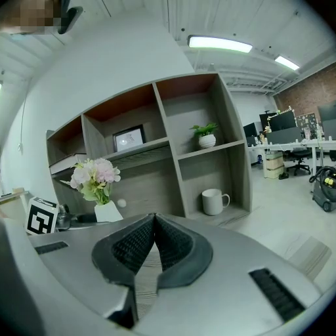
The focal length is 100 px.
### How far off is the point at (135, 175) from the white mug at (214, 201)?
~358 mm

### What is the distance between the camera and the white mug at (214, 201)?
~378 mm

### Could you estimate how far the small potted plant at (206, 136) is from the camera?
~340 mm

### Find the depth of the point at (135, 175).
~444 mm

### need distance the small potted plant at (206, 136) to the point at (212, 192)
~250 mm

